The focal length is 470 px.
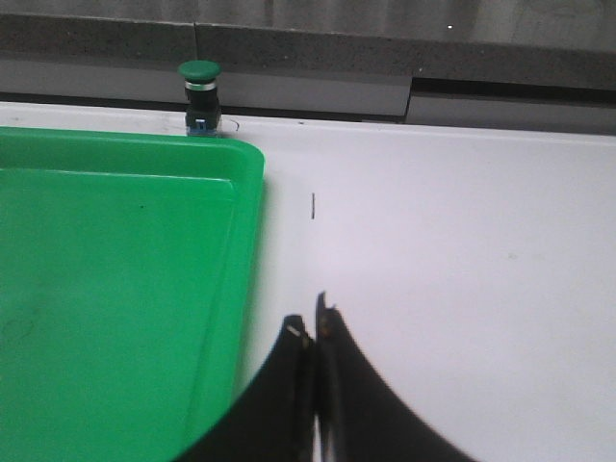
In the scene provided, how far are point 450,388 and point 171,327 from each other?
0.163 m

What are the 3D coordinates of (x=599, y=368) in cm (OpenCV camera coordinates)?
(17.2, 8.7, 27.9)

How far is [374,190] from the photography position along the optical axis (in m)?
0.421

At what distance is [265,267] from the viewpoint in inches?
13.04

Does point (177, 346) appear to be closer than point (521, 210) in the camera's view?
Yes

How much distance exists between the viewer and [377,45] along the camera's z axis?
0.471 metres

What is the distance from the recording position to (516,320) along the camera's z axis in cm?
30.5

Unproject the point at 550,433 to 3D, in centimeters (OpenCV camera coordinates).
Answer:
(12.6, 11.0, 24.5)

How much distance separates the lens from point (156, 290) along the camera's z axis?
0.997 ft

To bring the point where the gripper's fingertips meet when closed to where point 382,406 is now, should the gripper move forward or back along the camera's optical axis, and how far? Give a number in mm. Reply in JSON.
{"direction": "back", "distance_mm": 43}

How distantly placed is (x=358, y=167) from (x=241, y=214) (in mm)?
157

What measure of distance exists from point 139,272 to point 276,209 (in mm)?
121

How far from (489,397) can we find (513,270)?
4.46 inches

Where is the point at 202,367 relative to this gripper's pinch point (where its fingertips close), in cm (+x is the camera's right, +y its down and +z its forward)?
(-5.3, 4.1, 11.8)

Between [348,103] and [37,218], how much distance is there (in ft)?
1.070

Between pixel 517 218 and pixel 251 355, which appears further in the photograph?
pixel 517 218

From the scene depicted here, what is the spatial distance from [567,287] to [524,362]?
85 millimetres

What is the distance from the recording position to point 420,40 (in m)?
0.467

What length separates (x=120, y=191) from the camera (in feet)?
1.280

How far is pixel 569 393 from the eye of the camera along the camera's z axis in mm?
265

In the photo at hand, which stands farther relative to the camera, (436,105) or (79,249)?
(436,105)

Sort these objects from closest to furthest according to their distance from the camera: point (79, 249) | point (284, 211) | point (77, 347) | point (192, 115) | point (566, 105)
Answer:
point (77, 347) < point (79, 249) < point (284, 211) < point (192, 115) < point (566, 105)

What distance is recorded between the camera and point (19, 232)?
34.0 cm

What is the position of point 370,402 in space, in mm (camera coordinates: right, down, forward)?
(10, 29, 75)

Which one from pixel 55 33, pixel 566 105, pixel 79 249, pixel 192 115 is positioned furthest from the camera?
pixel 566 105

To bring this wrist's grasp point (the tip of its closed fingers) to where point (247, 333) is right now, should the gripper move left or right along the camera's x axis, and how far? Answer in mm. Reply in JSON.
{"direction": "left", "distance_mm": 37}

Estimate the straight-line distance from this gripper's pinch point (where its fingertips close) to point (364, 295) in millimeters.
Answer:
203
